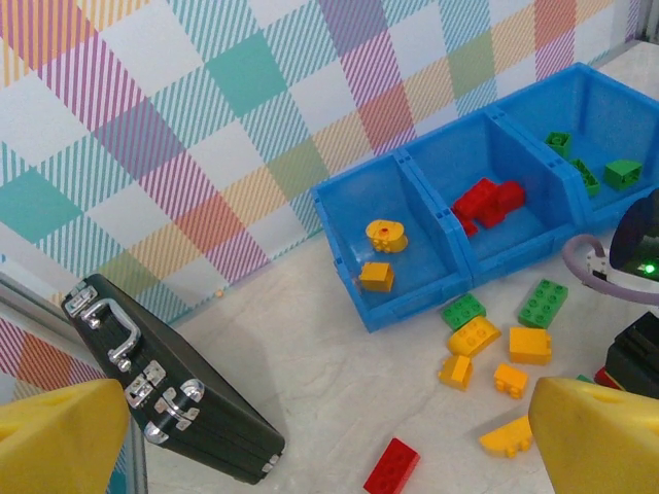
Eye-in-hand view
Question: To grab the red lego seen at (389,475), should the gripper head left or right in the camera's view?
Answer: right

Question: Bucketing x into two bins where bin 0 is the right half, which does the part of the black latched case seen at (188,412) fall in, column 1 or column 0?
Answer: column 1

